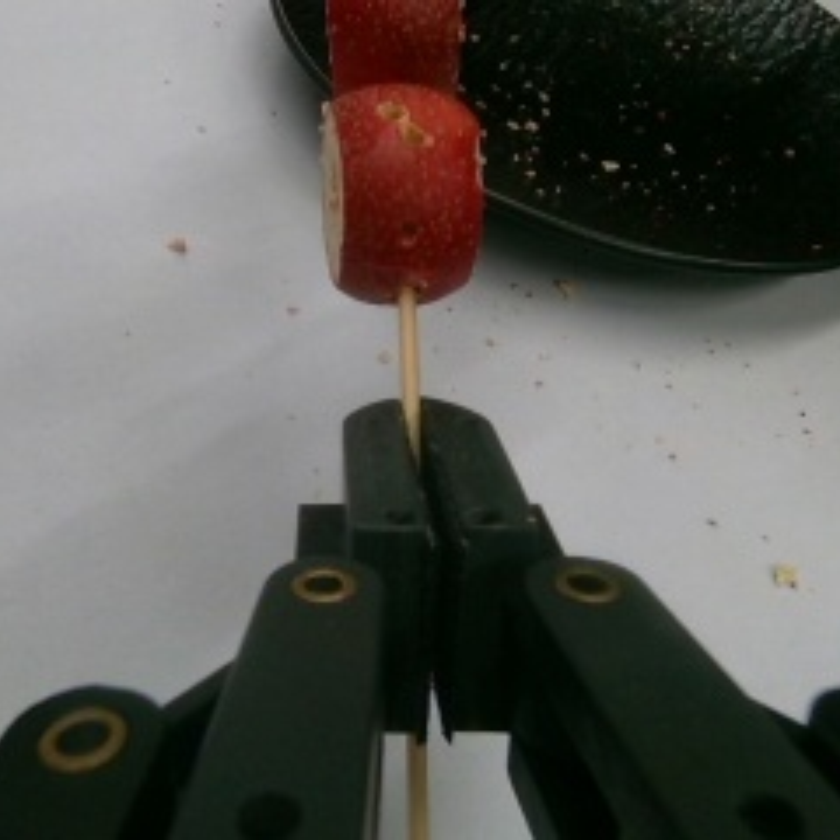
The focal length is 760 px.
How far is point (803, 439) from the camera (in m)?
0.179
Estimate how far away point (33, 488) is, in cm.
14.0
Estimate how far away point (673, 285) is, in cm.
20.5
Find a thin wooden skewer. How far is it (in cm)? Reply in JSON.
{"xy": [407, 376], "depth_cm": 9.9}
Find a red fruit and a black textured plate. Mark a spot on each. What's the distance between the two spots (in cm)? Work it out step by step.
Red fruit: at (400, 159), depth: about 9.1 cm
Black textured plate: at (712, 141), depth: about 23.4 cm
Offset in the image plane: about 12.3 cm
Depth offset = 23.4 - 9.1 = 14.3 cm
Straight-line distance = sqrt(offset in the image plane^2 + depth offset^2) = sqrt(12.3^2 + 14.3^2) = 18.9 cm
